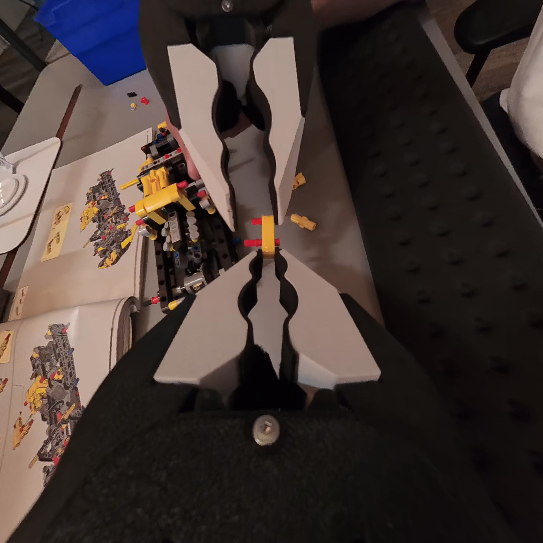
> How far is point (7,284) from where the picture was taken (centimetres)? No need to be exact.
31 cm
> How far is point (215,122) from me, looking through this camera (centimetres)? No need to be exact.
13 cm
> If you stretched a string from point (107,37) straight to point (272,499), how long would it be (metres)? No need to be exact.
0.58 m
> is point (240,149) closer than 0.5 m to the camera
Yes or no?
yes
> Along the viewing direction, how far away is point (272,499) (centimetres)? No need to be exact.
4 cm
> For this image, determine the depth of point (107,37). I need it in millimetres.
359 mm
